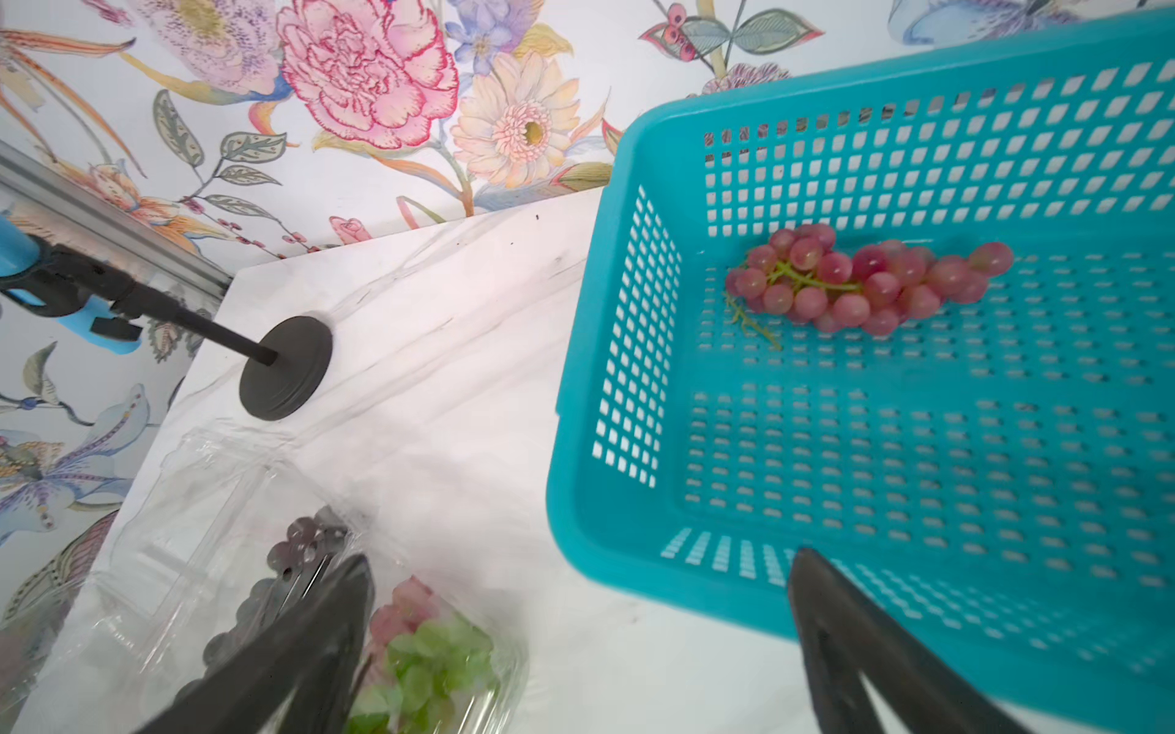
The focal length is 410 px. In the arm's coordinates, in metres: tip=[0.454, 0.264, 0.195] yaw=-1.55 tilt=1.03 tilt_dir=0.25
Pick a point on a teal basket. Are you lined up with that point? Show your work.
Teal basket: pixel (626, 355)
Where the gripper would land if lowered vertically: (644, 595)
Offset right in the picture ~ -0.008 m
Offset up in the picture ~ 0.113 m
Picture right, in the arm's axes = (cos(yaw), sin(yaw)) = (cos(-1.55), sin(-1.55)) = (0.021, -1.000)
Picture up, in the arm's axes = (-sin(yaw), cos(yaw)) = (1.000, 0.021)
Move = offset right * picture right + offset up * picture up = -0.008 * (0.021, -1.000) + 0.113 * (1.000, 0.021) = (0.113, 0.010) m
Goal = tip + move = (0.454, 0.264) + (0.113, 0.010) = (0.567, 0.274) m
Length of the move = sqrt(0.113**2 + 0.010**2) = 0.113 m
Lined up (within 0.02 m)? 0.113 >= 0.02, so no
